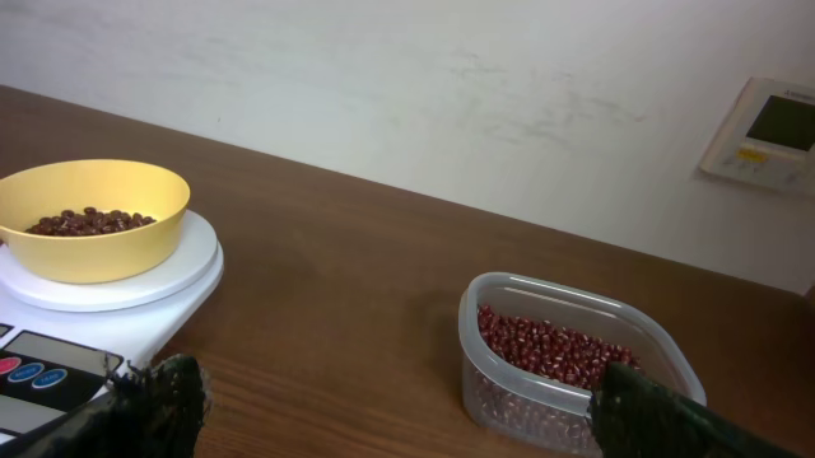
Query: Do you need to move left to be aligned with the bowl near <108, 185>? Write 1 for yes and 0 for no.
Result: 1
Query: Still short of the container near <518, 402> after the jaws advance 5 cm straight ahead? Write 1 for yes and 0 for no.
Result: 1
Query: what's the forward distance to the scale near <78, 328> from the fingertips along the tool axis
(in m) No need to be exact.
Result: About 0.14 m, forward only.
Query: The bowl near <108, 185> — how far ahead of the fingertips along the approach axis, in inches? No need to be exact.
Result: It's 10 in.
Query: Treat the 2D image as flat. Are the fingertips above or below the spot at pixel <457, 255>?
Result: In the 2D image, the fingertips are below the spot at pixel <457, 255>.
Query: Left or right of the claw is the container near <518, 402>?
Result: From what I can see, right.
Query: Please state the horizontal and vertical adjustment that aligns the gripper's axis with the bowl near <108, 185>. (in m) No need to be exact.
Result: In the gripper's frame, pointing the fingers straight at the bowl near <108, 185> calls for a shift of 0.24 m to the left and 0.04 m down.
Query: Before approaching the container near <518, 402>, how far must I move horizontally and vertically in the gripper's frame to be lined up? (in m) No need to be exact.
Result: Go 0.07 m to the right and 0.14 m down.
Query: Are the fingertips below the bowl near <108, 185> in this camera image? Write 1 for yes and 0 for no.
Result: 1.
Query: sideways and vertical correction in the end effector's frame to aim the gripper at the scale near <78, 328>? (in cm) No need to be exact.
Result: Aligning the claw with the scale near <78, 328> in the gripper's frame takes 21 cm to the left and 10 cm down.
